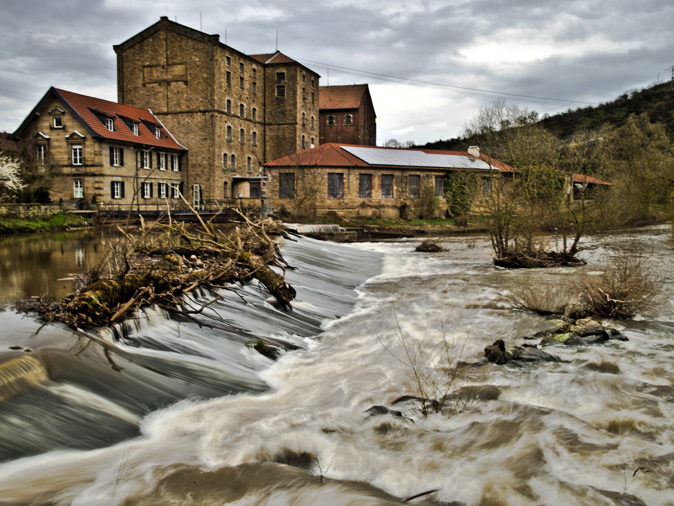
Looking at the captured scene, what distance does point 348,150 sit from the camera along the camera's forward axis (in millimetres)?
43409

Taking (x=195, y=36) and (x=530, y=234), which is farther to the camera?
(x=195, y=36)

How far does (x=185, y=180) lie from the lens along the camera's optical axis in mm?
50706

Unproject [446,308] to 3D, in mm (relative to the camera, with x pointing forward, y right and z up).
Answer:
(13286, 2686, -1370)

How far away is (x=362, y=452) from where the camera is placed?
19.9 ft

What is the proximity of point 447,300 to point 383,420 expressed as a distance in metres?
7.93

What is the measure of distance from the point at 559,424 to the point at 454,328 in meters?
4.80

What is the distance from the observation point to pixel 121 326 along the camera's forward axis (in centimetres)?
849

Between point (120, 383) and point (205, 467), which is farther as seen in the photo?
point (120, 383)

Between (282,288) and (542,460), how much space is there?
7.96 meters

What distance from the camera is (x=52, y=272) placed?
1558cm

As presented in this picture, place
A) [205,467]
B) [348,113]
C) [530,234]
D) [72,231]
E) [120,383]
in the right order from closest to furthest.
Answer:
[205,467] < [120,383] < [530,234] < [72,231] < [348,113]

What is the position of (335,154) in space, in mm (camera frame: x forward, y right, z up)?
(41883, -135, 7614)

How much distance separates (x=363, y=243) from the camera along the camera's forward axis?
33.2 meters

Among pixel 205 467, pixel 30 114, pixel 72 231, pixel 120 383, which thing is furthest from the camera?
pixel 30 114

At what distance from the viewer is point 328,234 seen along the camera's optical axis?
1293 inches

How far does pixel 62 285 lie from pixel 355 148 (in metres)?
33.5

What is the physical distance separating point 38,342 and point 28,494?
3.01 meters

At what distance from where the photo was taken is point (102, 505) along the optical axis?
486 centimetres

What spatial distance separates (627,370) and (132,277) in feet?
27.1

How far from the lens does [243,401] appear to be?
752 centimetres

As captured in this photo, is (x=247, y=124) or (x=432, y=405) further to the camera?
(x=247, y=124)

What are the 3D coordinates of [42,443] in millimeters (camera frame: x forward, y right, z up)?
(5450, -3010, -1952)
